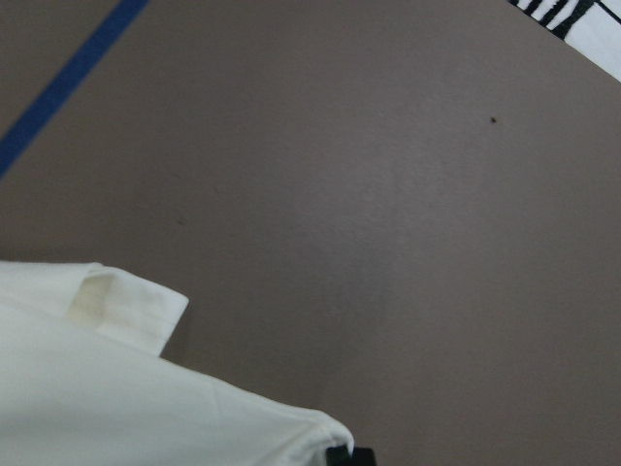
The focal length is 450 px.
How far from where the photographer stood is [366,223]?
218 millimetres

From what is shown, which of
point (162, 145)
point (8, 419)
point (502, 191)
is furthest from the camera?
point (502, 191)

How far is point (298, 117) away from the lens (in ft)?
0.721

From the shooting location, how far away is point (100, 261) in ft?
0.602

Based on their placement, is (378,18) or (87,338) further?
(378,18)

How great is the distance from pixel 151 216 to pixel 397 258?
11.5 cm

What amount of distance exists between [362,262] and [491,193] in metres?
0.085

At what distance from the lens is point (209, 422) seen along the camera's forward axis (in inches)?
6.22

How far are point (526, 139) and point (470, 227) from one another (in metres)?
0.067

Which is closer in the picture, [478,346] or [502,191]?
[478,346]

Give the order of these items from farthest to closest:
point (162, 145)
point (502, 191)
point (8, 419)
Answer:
point (502, 191), point (162, 145), point (8, 419)

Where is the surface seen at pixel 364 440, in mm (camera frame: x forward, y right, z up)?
(197, 23, -92)

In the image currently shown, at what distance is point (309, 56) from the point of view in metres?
0.228

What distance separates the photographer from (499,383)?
0.220m

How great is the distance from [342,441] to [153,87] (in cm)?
16.8

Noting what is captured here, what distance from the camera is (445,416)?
0.686ft

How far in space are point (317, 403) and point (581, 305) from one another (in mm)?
155

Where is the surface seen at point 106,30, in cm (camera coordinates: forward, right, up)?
(20.3, -9.3, 9.1)

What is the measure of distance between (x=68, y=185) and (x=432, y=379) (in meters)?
0.182

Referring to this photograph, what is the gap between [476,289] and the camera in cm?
22.7

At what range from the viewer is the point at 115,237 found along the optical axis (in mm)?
187

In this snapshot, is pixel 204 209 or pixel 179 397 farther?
pixel 204 209

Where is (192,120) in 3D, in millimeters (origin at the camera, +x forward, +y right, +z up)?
(205, -55, 51)
